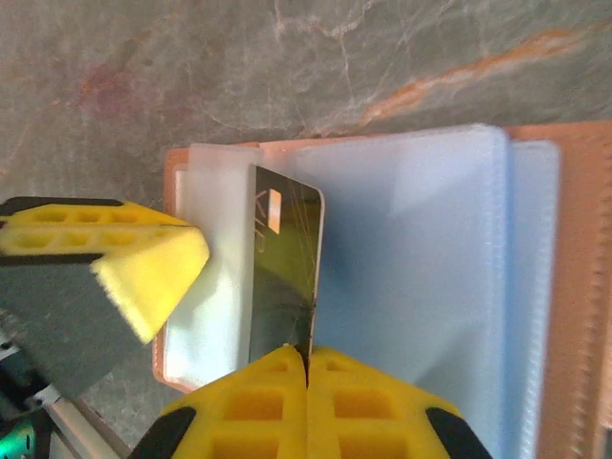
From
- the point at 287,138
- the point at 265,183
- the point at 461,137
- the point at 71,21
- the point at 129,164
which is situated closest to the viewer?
the point at 461,137

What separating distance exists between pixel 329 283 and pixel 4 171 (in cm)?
32.7

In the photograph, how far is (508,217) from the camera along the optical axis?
84 millimetres

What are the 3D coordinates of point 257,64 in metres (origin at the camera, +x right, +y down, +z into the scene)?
(-0.019, -0.059, 0.136)

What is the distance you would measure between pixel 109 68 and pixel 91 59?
0.023 metres

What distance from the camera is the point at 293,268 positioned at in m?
0.098

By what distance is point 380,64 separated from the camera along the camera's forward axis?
10.8 centimetres

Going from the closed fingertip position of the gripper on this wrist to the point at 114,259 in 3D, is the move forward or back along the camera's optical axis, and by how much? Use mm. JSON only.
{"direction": "forward", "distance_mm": 19}

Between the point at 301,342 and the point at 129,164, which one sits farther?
the point at 129,164

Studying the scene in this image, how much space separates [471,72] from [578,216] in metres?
0.043

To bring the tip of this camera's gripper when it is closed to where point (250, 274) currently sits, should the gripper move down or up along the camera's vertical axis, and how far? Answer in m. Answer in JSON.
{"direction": "up", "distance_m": 0.019}

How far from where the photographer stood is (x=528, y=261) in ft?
0.269

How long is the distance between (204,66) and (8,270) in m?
0.102

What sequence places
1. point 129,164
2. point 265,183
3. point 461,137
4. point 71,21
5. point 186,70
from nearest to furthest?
point 461,137 → point 265,183 → point 186,70 → point 129,164 → point 71,21

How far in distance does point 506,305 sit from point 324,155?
6.4 cm

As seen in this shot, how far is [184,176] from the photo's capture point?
6.24 inches

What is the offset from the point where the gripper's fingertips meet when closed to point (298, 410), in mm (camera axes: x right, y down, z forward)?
(-2, -4, -30)

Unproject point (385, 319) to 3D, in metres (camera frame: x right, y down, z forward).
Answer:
(0.021, 0.025, 0.102)

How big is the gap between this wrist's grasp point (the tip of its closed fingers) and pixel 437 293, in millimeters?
37

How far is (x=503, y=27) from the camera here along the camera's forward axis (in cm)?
8.9

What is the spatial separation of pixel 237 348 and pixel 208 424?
0.076 metres

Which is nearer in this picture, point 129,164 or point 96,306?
point 96,306

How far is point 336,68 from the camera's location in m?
0.117

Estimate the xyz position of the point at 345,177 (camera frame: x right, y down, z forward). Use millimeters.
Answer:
(10, -14, 109)

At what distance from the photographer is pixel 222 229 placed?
0.457ft

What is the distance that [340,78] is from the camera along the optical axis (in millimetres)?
116

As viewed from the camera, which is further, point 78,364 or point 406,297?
point 78,364
